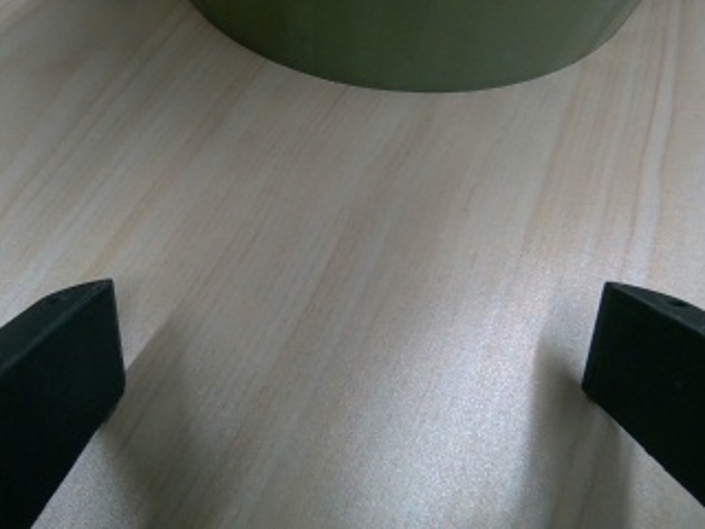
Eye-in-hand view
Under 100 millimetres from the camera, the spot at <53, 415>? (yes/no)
yes

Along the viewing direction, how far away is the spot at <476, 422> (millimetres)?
97 millimetres

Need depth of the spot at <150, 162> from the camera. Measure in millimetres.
119 millimetres

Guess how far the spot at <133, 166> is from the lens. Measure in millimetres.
118 millimetres

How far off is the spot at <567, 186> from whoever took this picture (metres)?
0.126 metres

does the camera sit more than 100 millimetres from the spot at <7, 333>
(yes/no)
no

